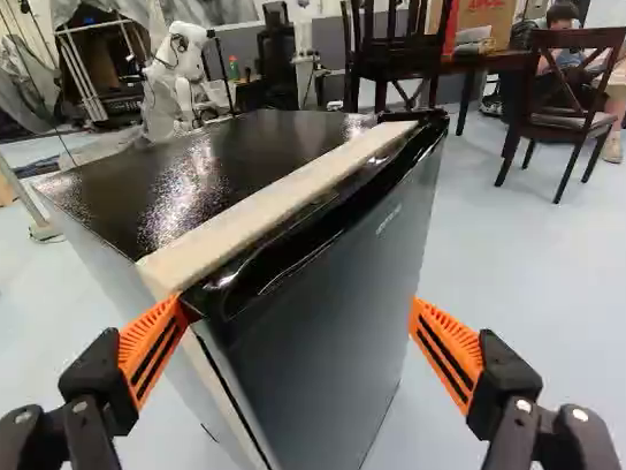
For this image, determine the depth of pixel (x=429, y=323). About 0.156 metres from the camera.
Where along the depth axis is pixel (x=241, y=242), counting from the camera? 0.202 metres or so.
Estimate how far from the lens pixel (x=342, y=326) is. Depth: 0.315 metres.
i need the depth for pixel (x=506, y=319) It's about 1.053 metres away.
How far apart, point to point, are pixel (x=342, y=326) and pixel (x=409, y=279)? About 0.264 metres.
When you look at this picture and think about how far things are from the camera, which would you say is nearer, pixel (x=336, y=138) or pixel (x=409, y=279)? It looks like pixel (x=336, y=138) is nearer.
